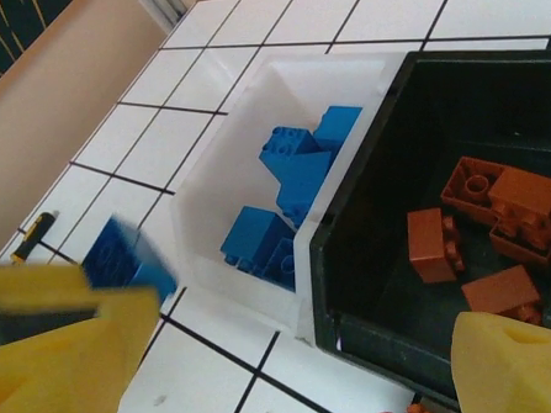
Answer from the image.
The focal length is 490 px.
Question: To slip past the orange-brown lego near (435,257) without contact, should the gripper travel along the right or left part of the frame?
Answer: Left.

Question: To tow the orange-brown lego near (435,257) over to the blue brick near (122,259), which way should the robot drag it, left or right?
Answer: Left.

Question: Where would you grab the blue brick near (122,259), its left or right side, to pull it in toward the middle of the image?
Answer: Right.

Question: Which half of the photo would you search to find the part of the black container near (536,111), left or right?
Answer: Right.

